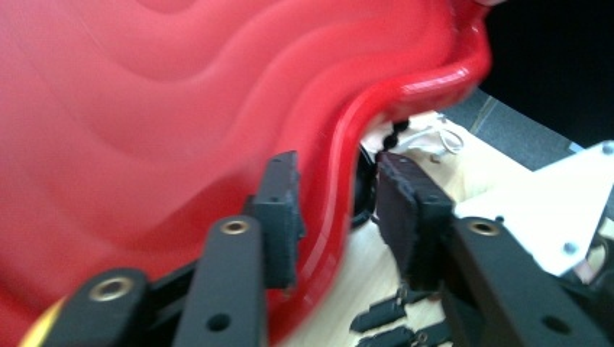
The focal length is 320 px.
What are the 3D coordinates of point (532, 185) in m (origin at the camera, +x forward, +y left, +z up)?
(0.161, -0.116, -0.006)

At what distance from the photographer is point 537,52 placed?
1.14 meters

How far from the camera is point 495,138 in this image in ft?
4.93

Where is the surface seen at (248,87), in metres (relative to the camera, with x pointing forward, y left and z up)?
(0.137, 0.026, 0.038)

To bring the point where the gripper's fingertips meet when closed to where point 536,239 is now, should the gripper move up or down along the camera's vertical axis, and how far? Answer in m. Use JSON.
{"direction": "down", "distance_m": 0.031}

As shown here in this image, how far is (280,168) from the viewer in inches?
3.81

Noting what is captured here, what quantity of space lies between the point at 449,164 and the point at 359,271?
0.846 feet

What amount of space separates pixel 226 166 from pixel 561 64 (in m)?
1.42

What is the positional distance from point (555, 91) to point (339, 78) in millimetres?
1422

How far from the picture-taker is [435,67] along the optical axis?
0.598 ft

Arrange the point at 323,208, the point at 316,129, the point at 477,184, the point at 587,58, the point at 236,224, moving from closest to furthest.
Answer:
1. the point at 236,224
2. the point at 323,208
3. the point at 316,129
4. the point at 477,184
5. the point at 587,58

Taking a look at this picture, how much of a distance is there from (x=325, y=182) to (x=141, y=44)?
8.5cm

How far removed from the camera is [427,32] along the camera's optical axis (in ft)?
0.61

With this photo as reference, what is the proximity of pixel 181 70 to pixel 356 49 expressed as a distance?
0.09m

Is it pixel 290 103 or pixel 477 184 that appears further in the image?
pixel 477 184

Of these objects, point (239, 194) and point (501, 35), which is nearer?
point (239, 194)

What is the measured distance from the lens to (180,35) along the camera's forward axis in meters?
0.12

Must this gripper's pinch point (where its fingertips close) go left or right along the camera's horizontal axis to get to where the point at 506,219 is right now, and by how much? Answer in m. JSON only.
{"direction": "right", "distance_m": 0.093}

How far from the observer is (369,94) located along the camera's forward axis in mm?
143

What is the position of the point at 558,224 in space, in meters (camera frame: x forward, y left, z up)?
(0.153, -0.123, -0.025)

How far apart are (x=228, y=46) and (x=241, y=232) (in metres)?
0.09

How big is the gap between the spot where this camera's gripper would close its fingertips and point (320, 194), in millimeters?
14

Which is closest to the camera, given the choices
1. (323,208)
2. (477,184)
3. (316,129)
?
(323,208)

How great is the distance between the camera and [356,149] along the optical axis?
129 mm

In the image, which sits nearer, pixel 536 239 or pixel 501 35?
pixel 536 239

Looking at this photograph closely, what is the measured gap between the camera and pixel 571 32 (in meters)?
1.05

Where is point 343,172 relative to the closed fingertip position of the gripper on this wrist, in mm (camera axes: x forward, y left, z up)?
(14, -5, 2)
